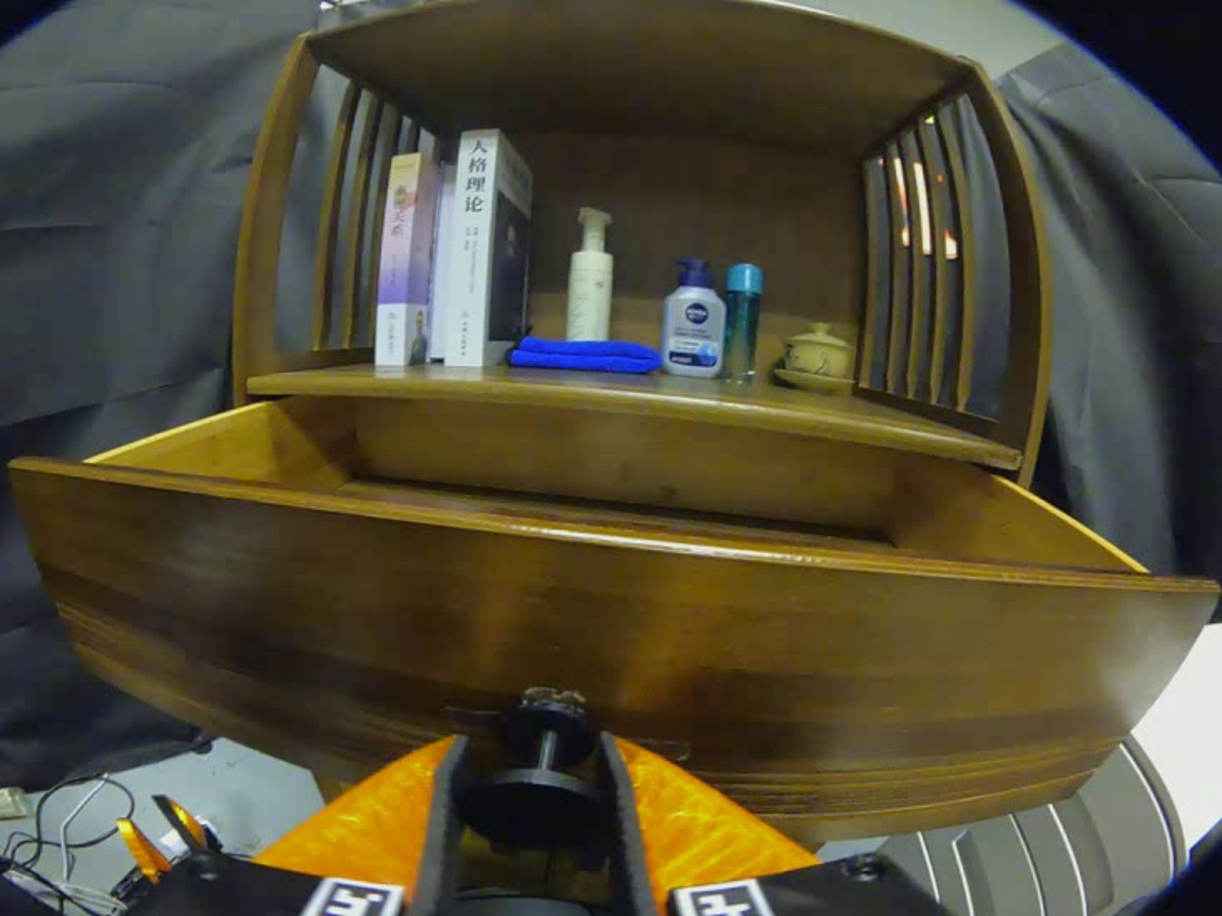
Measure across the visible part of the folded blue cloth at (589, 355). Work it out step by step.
Real size ~ 13.7 cm
Endpoints: (509, 352), (661, 358)
Size in pixels = sqrt((661 - 509)**2 + (358 - 352)**2) = 152 px
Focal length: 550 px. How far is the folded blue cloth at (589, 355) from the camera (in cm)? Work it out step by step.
Depth = focal length * real size / size in pixels = 550 * 13.7 / 152 = 49.6 cm
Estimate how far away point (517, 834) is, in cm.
11.3
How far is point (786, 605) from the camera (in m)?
0.123
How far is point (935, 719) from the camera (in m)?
0.131
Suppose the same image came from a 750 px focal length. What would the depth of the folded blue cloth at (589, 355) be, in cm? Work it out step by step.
Depth = focal length * real size / size in pixels = 750 * 13.7 / 152 = 67.6 cm
